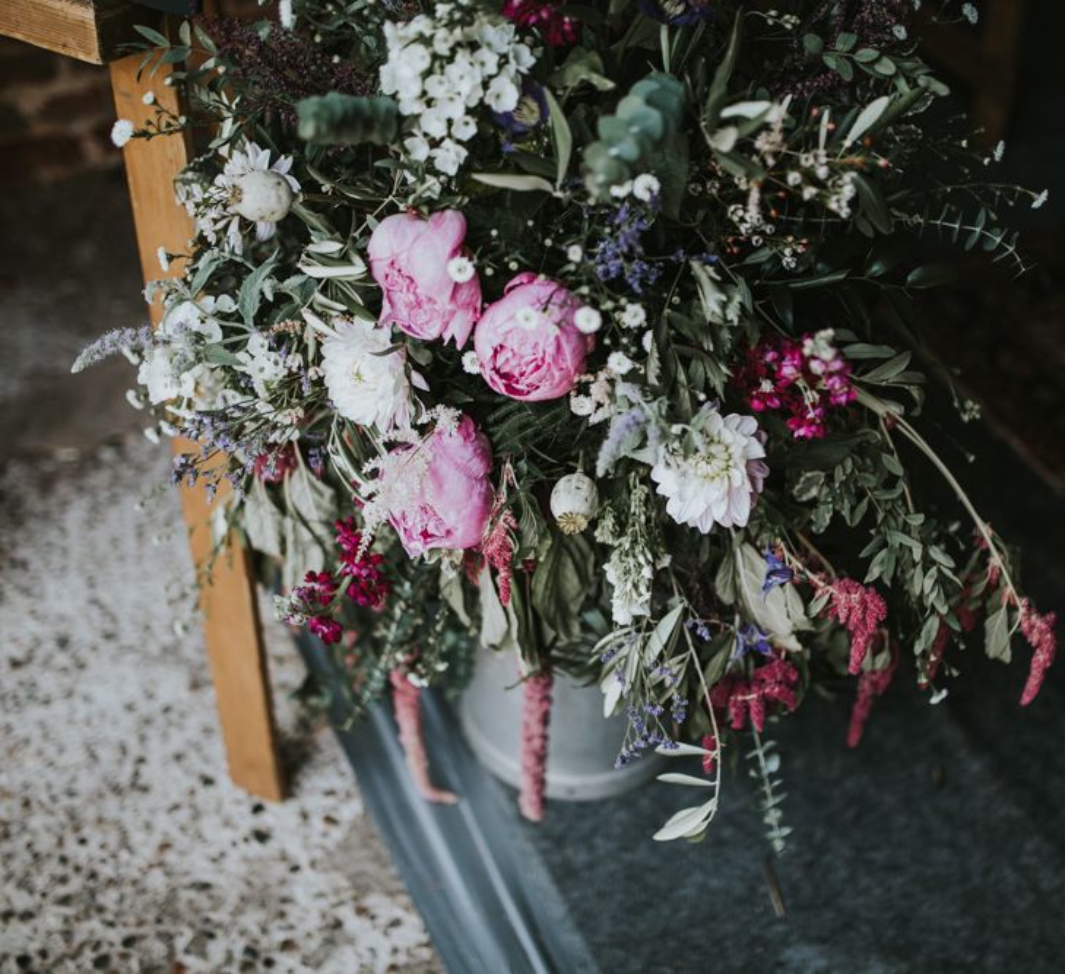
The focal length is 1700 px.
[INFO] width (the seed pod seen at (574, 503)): 3 cm
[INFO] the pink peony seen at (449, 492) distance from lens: 106 cm
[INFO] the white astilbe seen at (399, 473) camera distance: 106 cm
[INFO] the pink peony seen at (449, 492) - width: 9 cm
